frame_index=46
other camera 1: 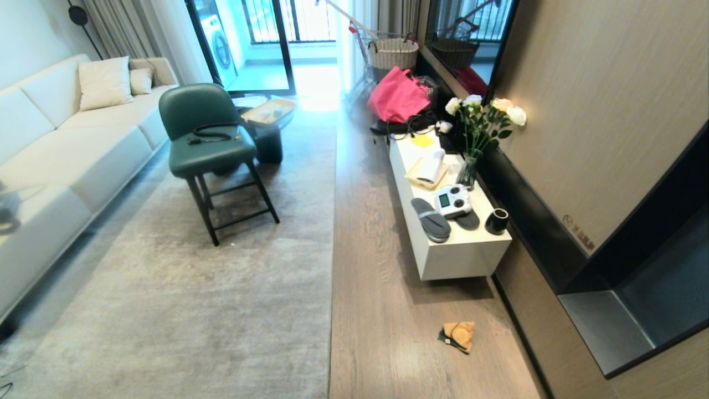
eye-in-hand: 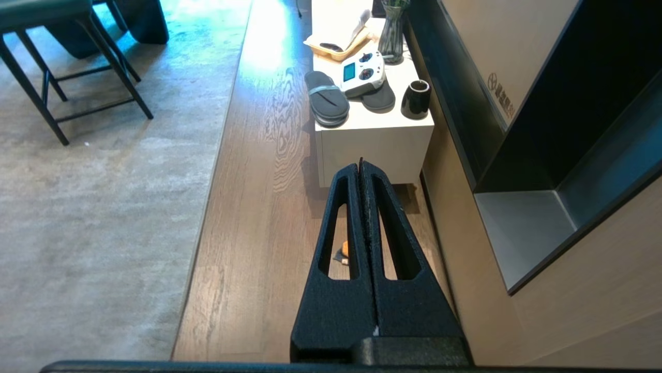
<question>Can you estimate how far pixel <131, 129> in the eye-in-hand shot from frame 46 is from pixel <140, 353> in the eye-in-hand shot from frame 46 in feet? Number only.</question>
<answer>3.7</answer>
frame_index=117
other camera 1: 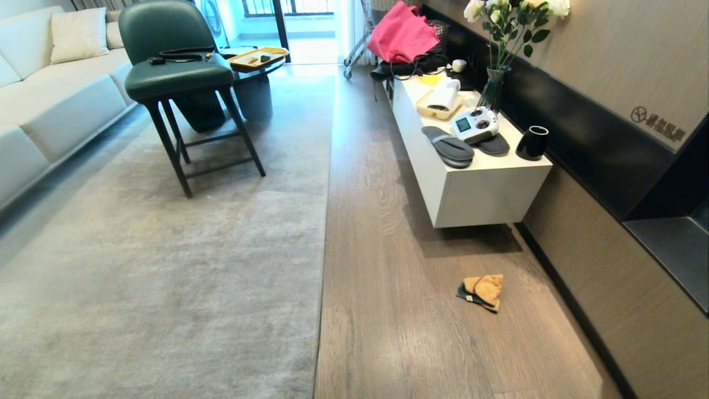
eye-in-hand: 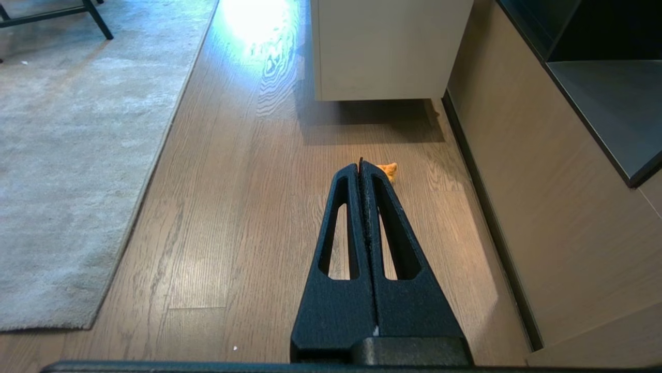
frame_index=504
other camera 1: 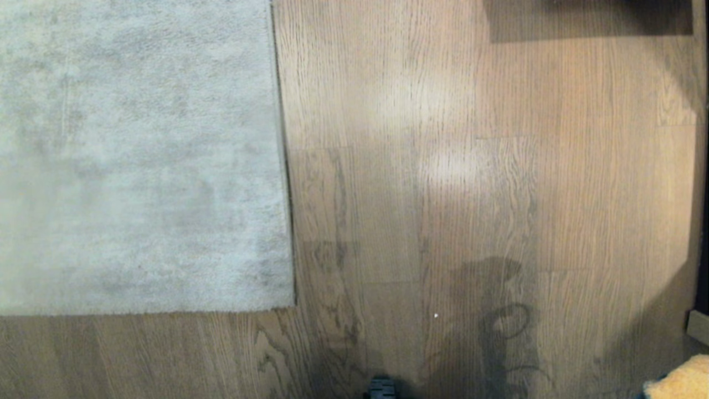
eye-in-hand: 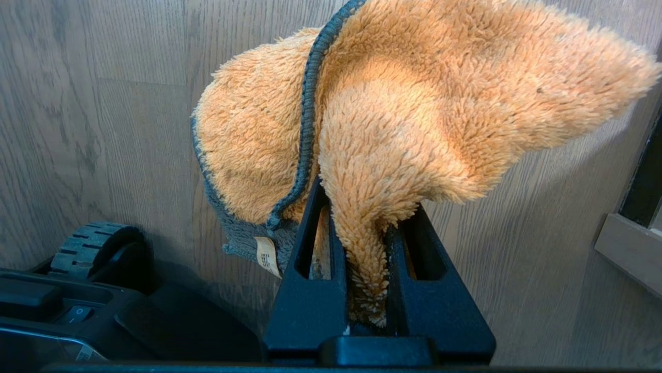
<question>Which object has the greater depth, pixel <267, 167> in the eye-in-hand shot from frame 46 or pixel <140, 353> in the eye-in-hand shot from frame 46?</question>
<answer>pixel <267, 167> in the eye-in-hand shot from frame 46</answer>
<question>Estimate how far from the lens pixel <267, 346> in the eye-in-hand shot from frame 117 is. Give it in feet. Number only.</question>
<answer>2.2</answer>
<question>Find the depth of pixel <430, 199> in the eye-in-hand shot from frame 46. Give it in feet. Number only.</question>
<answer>4.3</answer>
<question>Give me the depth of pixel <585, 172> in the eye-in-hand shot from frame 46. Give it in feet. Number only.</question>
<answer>2.8</answer>
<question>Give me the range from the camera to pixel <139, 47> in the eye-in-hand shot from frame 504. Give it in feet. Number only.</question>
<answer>1.5</answer>
